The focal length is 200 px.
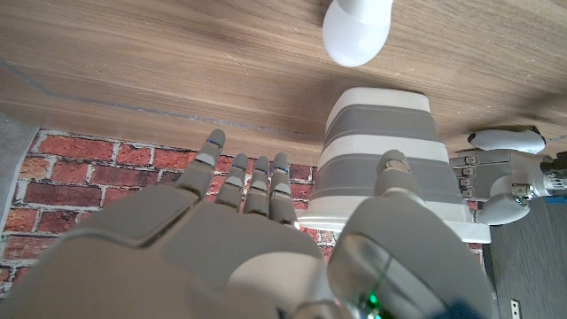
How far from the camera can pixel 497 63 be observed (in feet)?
0.813

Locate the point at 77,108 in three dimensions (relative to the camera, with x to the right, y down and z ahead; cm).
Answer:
(-48.2, -12.3, 45.3)

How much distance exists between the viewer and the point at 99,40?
0.260 meters

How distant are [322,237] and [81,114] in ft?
2.522

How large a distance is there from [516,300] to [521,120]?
199.8 cm

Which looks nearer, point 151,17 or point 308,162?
point 151,17

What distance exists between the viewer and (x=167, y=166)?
0.671 metres

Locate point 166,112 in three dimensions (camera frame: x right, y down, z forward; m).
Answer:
(-0.266, -0.112, 0.437)

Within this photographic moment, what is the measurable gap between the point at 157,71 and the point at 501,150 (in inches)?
25.26

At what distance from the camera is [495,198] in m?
0.381

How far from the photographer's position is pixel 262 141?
1.829ft

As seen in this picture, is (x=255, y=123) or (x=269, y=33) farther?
(x=255, y=123)

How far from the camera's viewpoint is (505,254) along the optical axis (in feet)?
5.183

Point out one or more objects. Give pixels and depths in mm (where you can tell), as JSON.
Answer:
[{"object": "bulb", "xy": [356, 31], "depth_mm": 164}, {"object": "bucket", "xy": [381, 151]}]

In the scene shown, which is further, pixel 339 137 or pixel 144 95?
pixel 144 95

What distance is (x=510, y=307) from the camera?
153.1 cm

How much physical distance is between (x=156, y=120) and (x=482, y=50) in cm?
59.8

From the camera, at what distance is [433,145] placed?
27.0 centimetres
